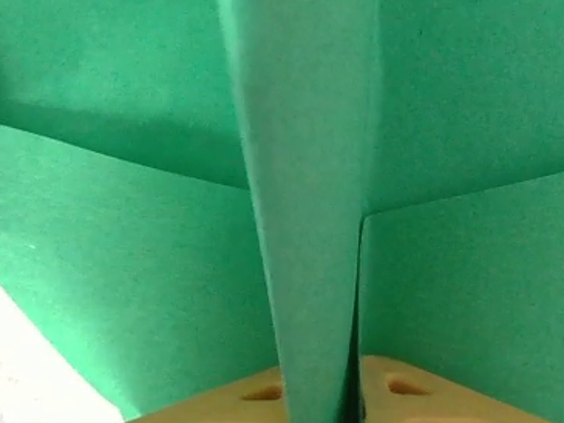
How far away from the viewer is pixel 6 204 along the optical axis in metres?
0.119

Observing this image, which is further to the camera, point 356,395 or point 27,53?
point 27,53

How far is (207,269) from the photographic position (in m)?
0.103

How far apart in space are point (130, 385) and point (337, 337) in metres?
0.055

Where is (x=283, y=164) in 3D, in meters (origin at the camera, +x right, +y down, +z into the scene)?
(0.000, -0.005, 0.062)

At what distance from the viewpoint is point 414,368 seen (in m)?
0.086

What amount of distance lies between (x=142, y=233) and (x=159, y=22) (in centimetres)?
3.6

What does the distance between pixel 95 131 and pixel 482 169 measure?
66 millimetres

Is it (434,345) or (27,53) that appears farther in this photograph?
(27,53)

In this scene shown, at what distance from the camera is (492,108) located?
0.075m

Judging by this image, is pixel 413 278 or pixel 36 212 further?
pixel 36 212

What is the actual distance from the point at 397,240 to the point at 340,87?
26 millimetres

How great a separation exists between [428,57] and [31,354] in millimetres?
106

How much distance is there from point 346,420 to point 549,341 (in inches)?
1.13

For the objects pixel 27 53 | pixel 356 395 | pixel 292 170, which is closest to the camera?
pixel 292 170

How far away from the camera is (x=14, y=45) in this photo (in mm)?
110

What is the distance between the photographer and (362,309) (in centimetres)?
9.0

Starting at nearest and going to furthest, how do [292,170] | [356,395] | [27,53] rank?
[292,170] < [356,395] < [27,53]

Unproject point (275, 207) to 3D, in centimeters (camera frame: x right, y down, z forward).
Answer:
(-0.1, 0.0, 6.3)

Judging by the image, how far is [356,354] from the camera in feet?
0.287

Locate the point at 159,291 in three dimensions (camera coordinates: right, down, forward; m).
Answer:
(-0.021, 0.014, 0.108)

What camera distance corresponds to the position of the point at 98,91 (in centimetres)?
10.5

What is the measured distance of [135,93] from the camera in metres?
0.102
